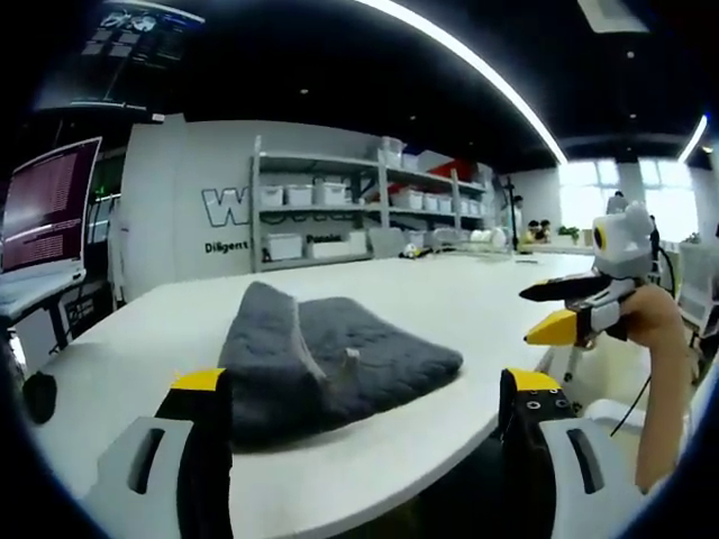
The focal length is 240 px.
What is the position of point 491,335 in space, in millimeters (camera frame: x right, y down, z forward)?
(177, 92, 289)

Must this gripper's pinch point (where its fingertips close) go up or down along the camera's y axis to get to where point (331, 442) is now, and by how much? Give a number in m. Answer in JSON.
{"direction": "down", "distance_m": 0.072}

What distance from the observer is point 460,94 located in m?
2.430

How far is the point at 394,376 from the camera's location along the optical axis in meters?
0.203

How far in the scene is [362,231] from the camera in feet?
9.572

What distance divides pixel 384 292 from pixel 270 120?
3156 mm

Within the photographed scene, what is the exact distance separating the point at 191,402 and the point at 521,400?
0.413ft

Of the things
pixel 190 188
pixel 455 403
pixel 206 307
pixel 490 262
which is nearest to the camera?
pixel 455 403

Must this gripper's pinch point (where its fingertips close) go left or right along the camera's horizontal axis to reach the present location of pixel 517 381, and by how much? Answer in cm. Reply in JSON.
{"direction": "right", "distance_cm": 7.0}

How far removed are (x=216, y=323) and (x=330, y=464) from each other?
375 mm

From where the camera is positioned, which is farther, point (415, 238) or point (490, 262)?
point (415, 238)

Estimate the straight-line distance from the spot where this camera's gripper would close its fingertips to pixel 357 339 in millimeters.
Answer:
169

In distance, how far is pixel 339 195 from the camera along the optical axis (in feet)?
8.416

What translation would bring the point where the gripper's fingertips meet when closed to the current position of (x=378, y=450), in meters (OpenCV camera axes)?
(0.012, 0.072, 0.001)

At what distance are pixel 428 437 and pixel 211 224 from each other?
9.638 ft

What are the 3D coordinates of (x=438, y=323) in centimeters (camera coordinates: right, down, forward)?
(11.7, 8.7, 35.7)

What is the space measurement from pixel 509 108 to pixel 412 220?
2592mm

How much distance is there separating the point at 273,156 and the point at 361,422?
8.337 feet

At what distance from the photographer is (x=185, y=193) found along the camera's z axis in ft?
6.903

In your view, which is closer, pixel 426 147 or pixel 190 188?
pixel 190 188

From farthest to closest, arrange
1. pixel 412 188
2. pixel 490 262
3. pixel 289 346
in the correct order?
1. pixel 412 188
2. pixel 490 262
3. pixel 289 346

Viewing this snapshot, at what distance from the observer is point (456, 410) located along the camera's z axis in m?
0.158

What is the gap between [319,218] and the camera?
3.089 metres

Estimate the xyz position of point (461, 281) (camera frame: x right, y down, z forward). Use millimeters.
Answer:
(295, 38, 684)

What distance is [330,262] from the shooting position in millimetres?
2788

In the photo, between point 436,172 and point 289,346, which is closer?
point 289,346

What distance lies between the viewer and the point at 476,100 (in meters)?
2.510
